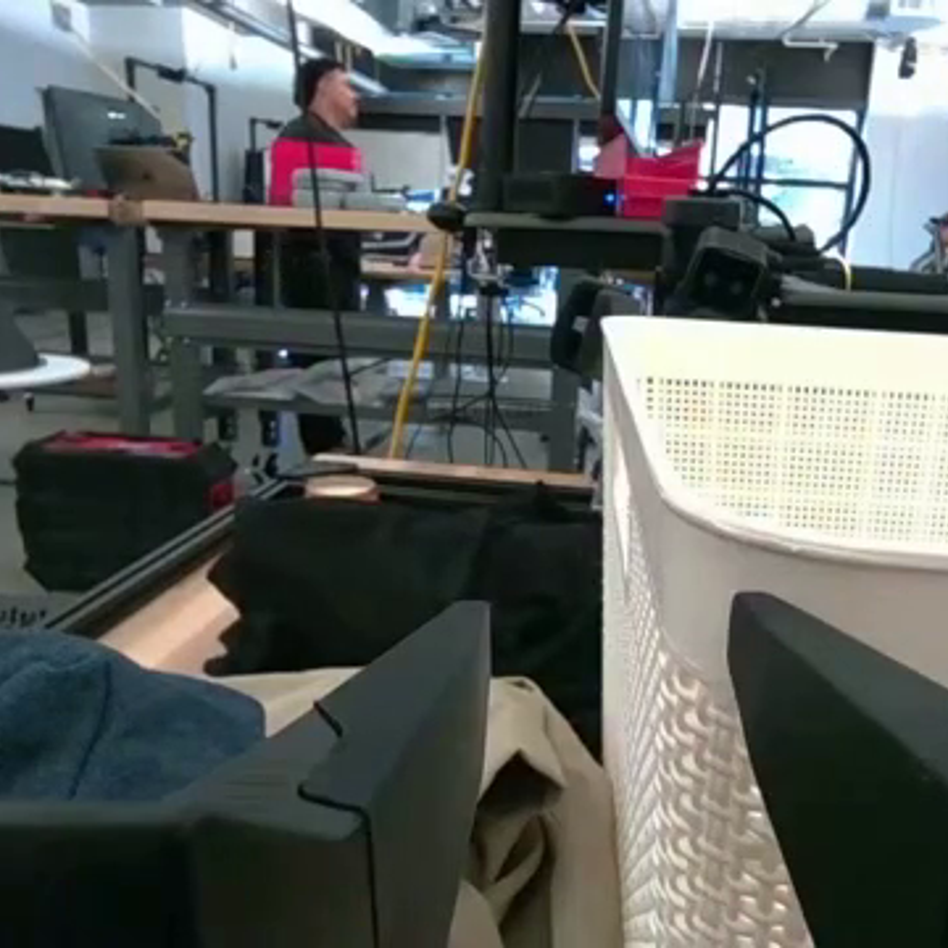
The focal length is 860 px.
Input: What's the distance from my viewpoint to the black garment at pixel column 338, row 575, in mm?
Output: 453mm.
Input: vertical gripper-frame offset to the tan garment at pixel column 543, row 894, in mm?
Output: 173mm down.
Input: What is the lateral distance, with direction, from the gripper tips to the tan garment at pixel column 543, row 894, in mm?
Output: 12mm left.
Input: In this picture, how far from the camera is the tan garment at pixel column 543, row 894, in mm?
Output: 289mm.
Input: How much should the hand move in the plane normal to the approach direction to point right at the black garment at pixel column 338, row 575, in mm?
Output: 122mm left, then 144mm down.
